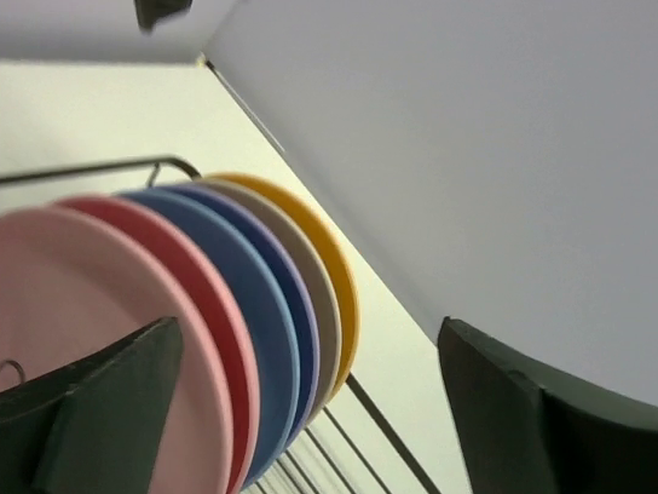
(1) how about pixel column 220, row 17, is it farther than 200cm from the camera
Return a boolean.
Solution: false
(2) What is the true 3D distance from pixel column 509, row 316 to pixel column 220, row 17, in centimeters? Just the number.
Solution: 65.4
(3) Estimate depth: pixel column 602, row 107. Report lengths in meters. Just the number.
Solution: 0.595
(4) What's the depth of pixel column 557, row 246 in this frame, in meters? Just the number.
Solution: 0.668
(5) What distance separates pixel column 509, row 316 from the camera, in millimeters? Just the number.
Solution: 728
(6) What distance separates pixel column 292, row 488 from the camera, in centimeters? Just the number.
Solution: 41.9
